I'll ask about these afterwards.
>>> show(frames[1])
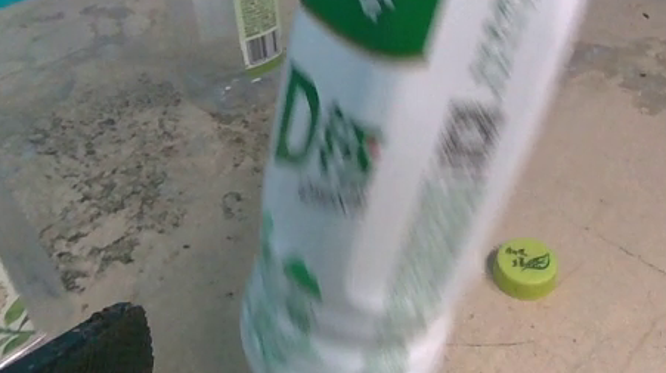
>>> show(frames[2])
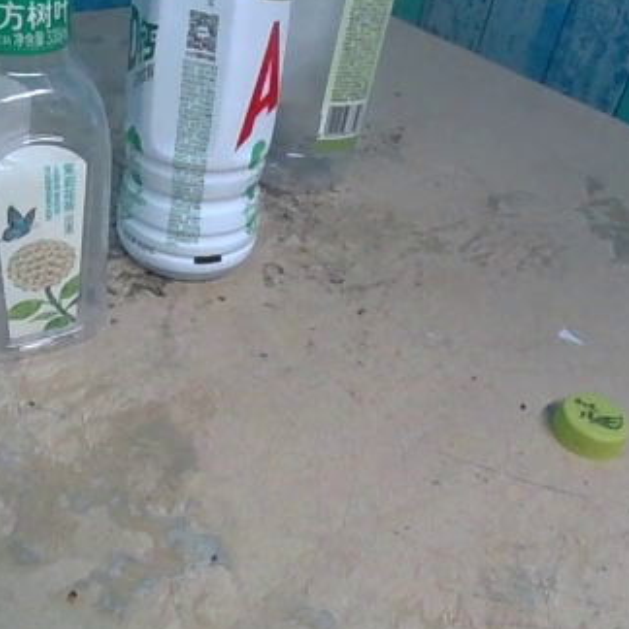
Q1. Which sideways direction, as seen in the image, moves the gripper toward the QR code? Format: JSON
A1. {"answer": "left"}

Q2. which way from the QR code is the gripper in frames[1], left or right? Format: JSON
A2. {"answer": "left"}

